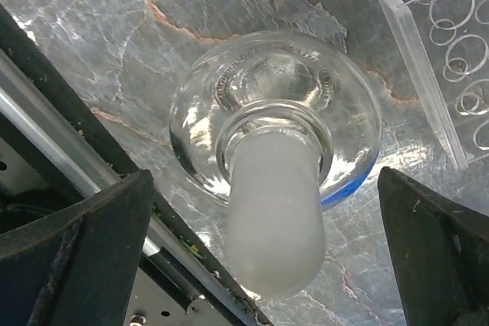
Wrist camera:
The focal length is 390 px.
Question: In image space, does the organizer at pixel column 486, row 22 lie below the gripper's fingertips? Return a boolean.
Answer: False.

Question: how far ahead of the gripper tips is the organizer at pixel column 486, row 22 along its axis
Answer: 60 mm along the approach axis.

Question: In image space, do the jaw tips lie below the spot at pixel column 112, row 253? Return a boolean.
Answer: False.

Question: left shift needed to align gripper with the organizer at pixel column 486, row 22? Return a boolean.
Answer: False

